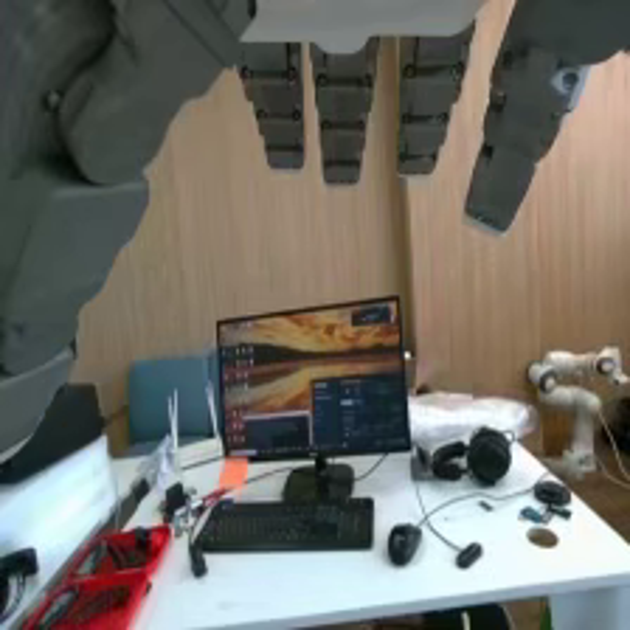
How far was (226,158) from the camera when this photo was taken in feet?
8.760

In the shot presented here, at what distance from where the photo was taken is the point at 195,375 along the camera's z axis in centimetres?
251.3

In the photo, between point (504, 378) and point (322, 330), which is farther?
point (504, 378)

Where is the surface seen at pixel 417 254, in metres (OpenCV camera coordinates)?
(0.636, -0.288, 2.487)

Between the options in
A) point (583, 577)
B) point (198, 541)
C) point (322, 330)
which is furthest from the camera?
point (322, 330)

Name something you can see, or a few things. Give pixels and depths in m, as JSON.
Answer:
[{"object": "monitor", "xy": [313, 381], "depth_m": 1.100}]

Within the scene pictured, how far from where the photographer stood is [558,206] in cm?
252.2

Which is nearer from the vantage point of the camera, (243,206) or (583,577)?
(583,577)

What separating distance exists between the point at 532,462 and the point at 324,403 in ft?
1.982

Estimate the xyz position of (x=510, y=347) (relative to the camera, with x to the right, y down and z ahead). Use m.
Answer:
(1.273, 0.169, 2.552)

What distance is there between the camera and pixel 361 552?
2.816ft

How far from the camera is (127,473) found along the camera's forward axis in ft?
4.649

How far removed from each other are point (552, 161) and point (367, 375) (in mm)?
2186

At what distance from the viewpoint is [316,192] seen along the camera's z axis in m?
2.677

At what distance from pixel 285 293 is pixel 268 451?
165.4 cm

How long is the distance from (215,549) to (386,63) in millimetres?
2538

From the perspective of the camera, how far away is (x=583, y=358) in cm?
245.2

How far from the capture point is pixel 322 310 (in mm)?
1105
